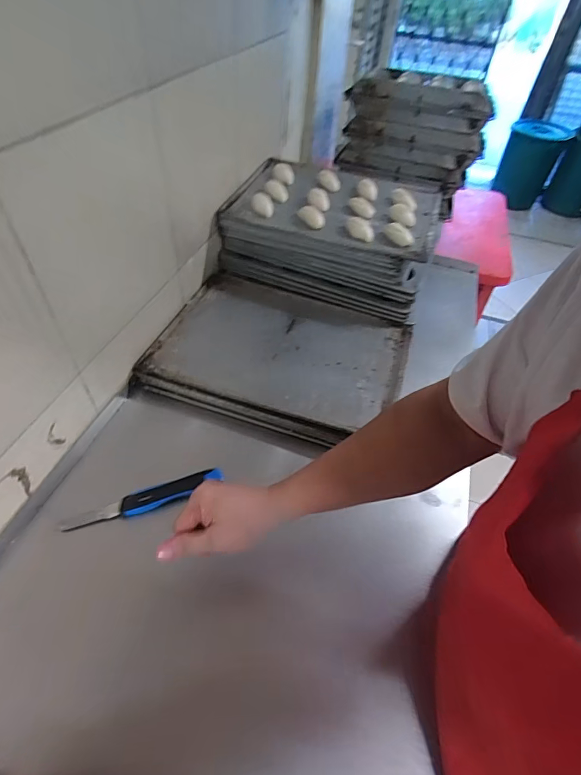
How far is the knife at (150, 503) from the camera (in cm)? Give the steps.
Opposite edges: (60, 529), (222, 475)
Real span across the view ≈ 25.4 cm
Span in pixels = √((222 - 60)² + (529 - 475)²) = 171 px
Focal length ≈ 400 px
Depth = focal length × real span / span in pixels = 400 × 25.4 / 171 = 59.4 cm
